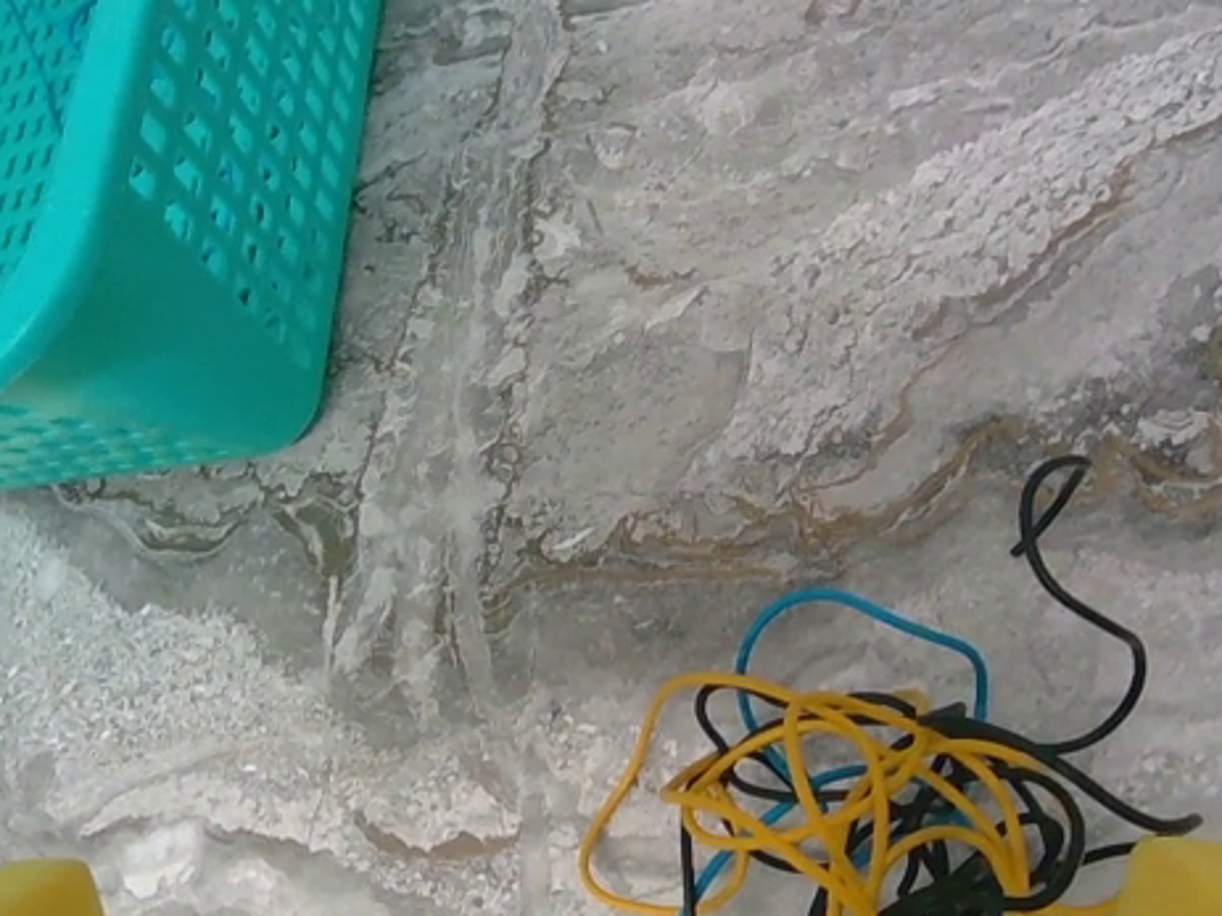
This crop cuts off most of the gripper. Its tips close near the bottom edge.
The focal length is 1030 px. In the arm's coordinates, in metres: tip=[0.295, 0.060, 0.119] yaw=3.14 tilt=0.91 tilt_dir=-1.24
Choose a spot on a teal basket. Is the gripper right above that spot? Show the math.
Teal basket: pixel (30, 43)
Spot straight below the gripper: (810, 914)
Gap right in the picture ~ -0.258 m
Gap up in the picture ~ 0.304 m
Picture right, in the arm's axes = (cos(yaw), sin(yaw)) = (cos(3.14), sin(3.14)) = (-1.000, 0.002)
Picture up, in the arm's axes = (-sin(yaw), cos(yaw)) = (-0.002, -1.000)
Move = gap right * picture right + gap up * picture up = -0.258 * (-1.000, 0.002) + 0.304 * (-0.002, -1.000) = (0.257, -0.305) m
New position = tip + move = (0.295, 0.060) + (0.257, -0.305) = (0.552, -0.245) m
Distance to move = sqrt(0.257**2 + (-0.305)**2) = 0.399 m
Lined up (within 0.02 m)? 0.399 >= 0.02, so no
